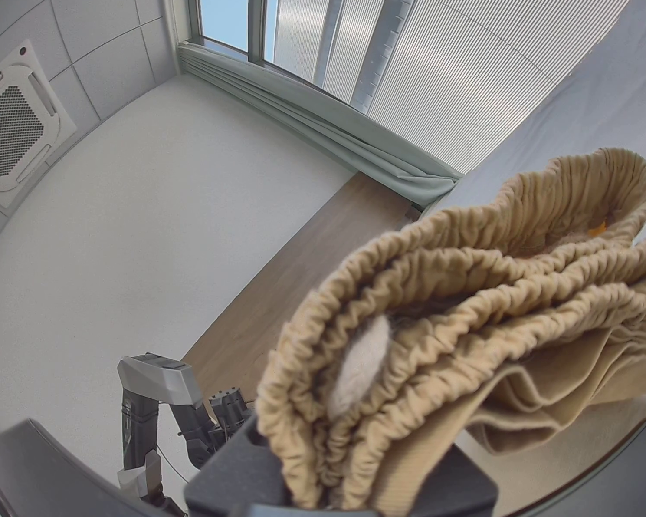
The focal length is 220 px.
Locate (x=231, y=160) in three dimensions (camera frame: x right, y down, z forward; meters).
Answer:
(-0.577, -0.598, 1.271)

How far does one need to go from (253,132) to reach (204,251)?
0.887 m

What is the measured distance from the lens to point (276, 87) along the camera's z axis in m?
1.155

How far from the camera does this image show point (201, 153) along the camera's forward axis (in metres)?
1.262

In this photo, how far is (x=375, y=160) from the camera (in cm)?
112.9

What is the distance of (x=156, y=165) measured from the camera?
3.912 feet

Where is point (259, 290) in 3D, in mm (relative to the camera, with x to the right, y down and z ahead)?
(-287, 146, 1005)

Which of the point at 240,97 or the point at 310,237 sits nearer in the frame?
the point at 310,237

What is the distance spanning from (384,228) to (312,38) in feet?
3.829

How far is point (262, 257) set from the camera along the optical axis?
3.579ft

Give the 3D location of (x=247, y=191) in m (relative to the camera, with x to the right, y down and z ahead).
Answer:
(-0.431, -0.371, 1.208)

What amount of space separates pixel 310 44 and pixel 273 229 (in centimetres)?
109.1

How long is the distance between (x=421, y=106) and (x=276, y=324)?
1217mm

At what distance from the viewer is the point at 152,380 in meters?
0.294

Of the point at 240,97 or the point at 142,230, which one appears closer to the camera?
the point at 142,230

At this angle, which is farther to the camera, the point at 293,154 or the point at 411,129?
the point at 293,154

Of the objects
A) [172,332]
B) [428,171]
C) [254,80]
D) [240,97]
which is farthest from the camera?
[240,97]

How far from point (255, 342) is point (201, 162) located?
43.58 inches

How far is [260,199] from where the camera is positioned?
3.943ft

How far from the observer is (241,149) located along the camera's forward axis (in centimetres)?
130.8

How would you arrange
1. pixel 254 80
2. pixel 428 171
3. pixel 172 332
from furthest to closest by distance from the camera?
1. pixel 254 80
2. pixel 428 171
3. pixel 172 332

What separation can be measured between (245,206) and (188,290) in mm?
519

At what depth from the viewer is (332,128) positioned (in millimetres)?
1152
